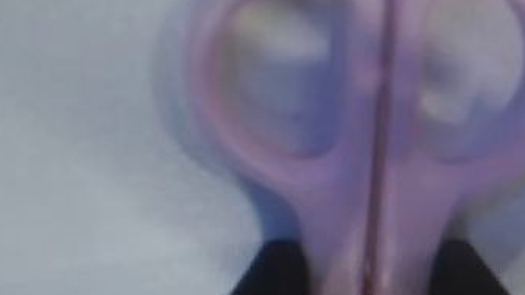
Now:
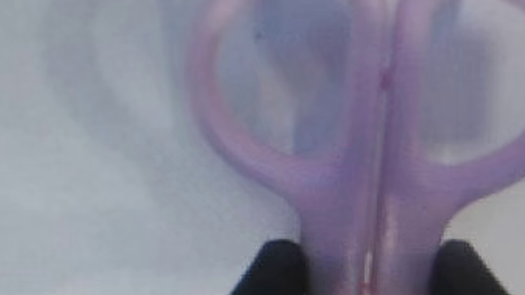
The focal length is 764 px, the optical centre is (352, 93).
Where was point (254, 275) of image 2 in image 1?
on the gripper
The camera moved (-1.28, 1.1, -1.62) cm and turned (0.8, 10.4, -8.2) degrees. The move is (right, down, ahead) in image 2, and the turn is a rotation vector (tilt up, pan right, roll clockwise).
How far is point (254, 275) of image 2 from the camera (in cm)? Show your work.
Same point in image 1: it moves with the camera, so can't triangulate
Estimated depth ≈ 10.4 cm
